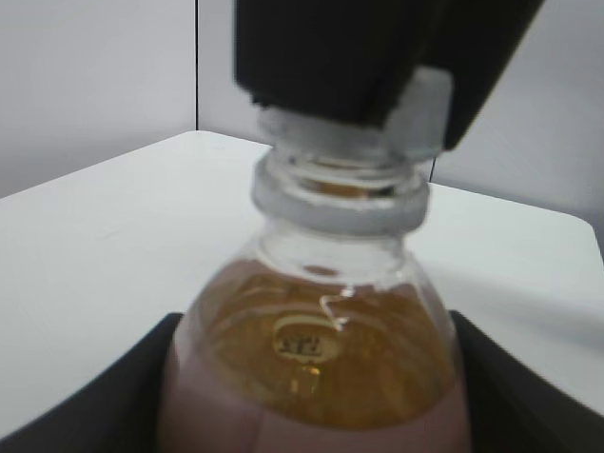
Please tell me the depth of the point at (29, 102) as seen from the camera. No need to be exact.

528 mm

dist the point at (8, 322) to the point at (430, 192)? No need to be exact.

413 mm

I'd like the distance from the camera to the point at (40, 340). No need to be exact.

305 mm

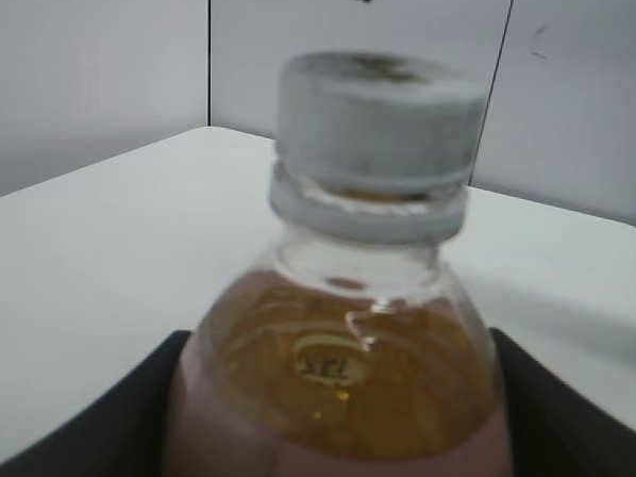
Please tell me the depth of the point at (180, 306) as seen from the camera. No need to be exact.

365 mm

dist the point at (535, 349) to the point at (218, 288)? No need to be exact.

223 mm

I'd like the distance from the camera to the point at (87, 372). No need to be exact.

303 mm

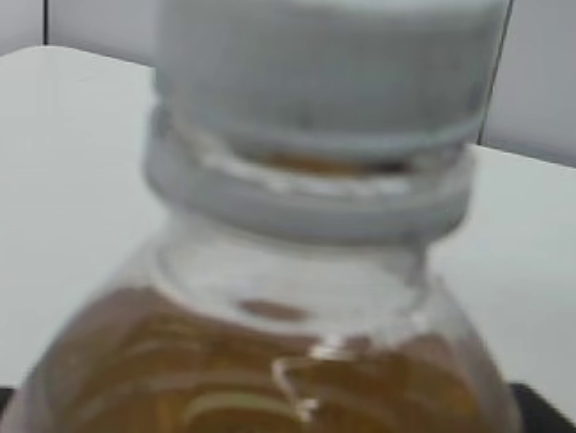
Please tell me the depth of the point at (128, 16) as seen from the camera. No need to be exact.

706 mm

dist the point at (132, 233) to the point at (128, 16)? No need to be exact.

309 mm

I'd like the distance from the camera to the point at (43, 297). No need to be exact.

391 mm

